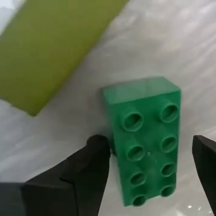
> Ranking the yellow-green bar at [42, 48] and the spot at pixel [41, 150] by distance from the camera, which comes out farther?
The spot at pixel [41, 150], I'd say.
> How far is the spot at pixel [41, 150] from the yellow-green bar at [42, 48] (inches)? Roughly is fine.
That's roughly 2 inches.
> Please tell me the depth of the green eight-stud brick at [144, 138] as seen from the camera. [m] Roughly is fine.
About 0.09 metres from the camera.
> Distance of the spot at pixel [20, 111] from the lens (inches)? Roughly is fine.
Looks like 4 inches.
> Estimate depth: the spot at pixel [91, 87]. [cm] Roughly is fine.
9 centimetres, roughly.
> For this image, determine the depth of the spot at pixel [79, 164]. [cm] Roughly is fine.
That's 7 centimetres.
